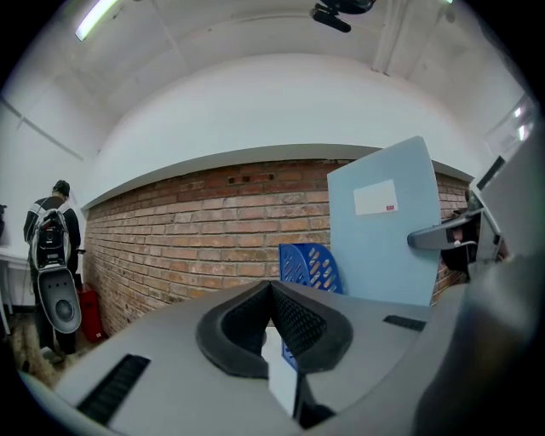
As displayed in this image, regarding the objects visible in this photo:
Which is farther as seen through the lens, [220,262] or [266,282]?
[220,262]

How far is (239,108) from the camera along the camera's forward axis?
0.54 meters

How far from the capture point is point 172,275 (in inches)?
19.92

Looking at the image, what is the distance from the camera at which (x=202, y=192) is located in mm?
594

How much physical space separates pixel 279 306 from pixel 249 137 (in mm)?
566

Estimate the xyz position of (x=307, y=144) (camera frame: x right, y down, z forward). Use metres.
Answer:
(0.138, -0.285, 0.446)

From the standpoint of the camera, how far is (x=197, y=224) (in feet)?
1.82

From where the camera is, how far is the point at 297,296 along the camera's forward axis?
7.7 centimetres

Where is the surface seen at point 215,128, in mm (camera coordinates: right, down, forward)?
(-275, -435, 516)

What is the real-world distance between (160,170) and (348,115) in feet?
3.21

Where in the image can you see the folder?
(384, 226)

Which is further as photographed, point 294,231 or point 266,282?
point 294,231

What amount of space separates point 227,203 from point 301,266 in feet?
1.46

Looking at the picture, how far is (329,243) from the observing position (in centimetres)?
48.3

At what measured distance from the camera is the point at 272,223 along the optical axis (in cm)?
52.3

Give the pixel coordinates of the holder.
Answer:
(311, 265)

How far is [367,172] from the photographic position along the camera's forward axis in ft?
0.71

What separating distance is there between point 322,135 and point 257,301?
1.887 feet
